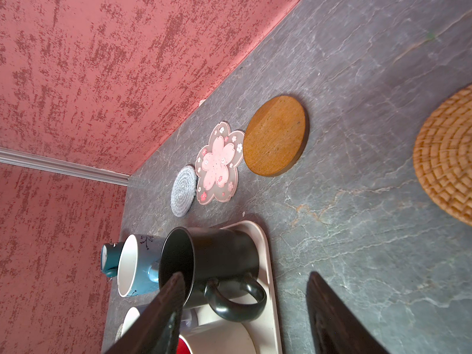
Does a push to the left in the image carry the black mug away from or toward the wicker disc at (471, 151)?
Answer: away from
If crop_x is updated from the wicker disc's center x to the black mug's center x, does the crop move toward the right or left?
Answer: left
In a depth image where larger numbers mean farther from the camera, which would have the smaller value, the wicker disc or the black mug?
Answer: the wicker disc
